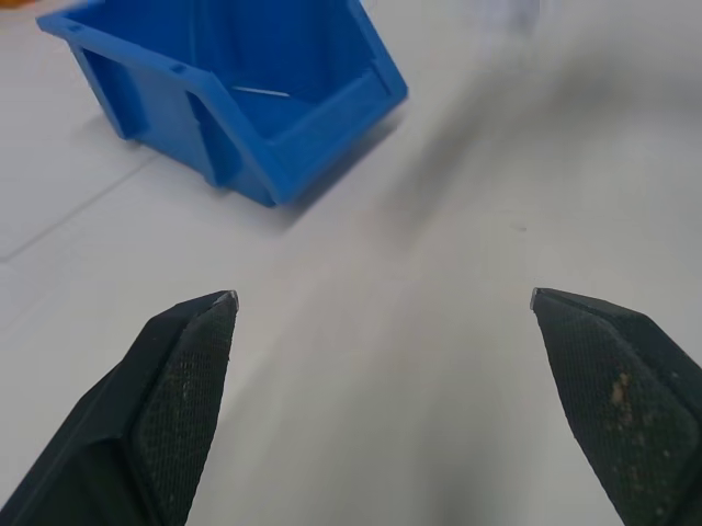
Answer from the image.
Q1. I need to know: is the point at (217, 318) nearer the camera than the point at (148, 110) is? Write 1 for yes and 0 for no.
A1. 1

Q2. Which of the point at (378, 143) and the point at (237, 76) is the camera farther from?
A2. The point at (237, 76).

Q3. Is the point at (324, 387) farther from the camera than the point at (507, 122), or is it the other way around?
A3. The point at (507, 122).

